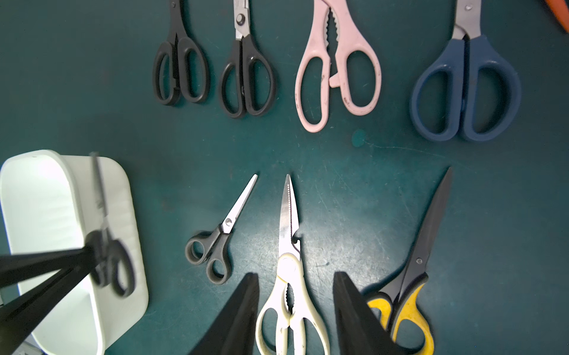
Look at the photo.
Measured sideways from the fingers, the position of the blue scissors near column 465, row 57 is 13 cm to the right.
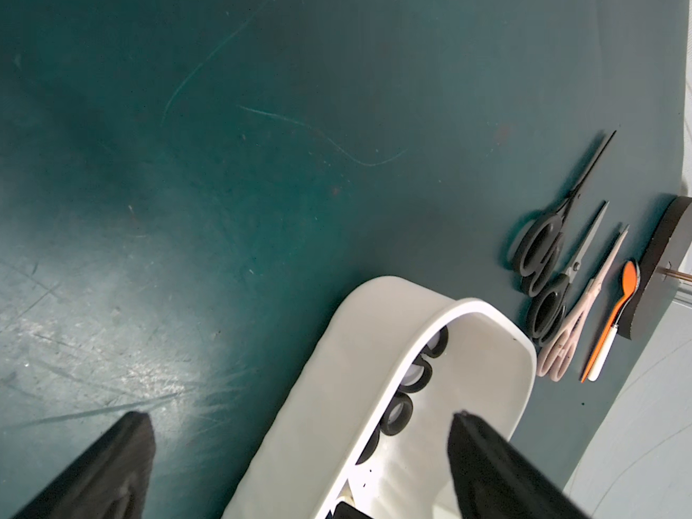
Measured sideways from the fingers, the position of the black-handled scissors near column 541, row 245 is 22 cm to the right.
